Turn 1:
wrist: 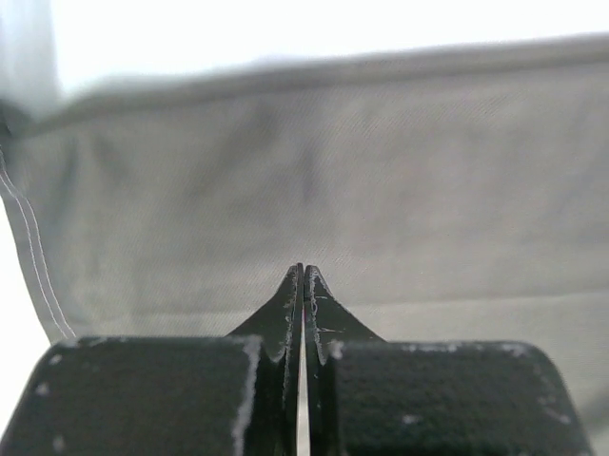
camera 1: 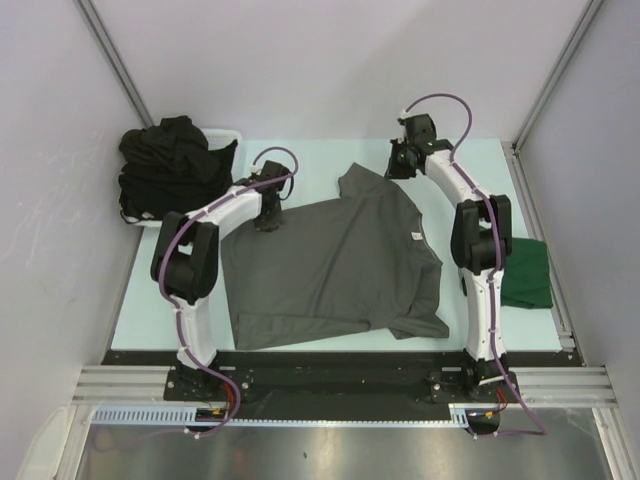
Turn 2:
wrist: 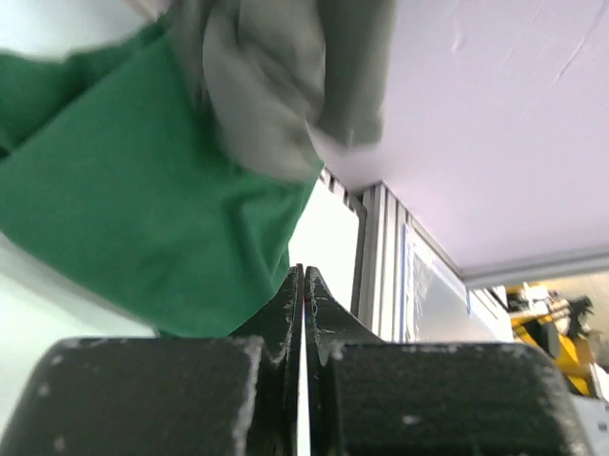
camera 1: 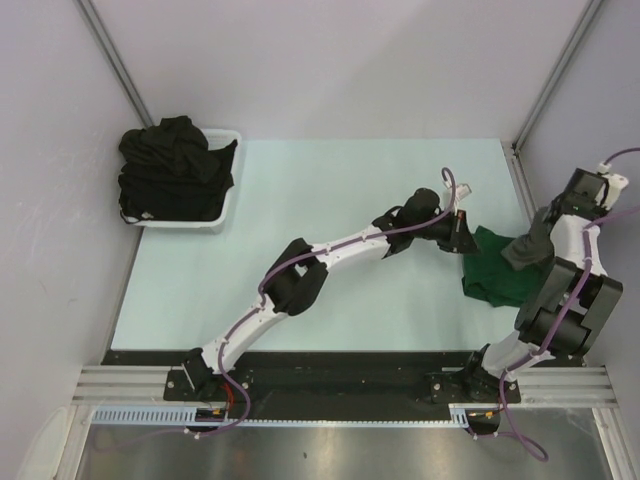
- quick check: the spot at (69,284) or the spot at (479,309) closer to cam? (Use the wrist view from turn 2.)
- The spot at (69,284).
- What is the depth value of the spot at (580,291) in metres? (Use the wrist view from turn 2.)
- 3.651m.
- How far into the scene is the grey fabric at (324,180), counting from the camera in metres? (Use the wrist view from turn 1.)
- 0.162m.
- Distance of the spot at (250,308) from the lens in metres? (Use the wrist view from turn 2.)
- 0.217m.
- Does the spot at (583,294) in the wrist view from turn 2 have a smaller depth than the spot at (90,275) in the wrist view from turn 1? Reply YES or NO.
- NO.
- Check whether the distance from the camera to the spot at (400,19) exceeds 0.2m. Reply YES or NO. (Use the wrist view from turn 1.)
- NO.
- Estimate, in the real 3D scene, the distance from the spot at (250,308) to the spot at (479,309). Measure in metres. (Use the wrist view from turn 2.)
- 0.611m.
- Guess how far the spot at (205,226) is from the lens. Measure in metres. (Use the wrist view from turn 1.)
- 0.174m.
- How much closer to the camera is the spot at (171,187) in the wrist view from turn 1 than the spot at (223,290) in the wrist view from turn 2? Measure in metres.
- 0.044m.
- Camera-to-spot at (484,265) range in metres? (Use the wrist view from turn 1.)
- 0.170m.
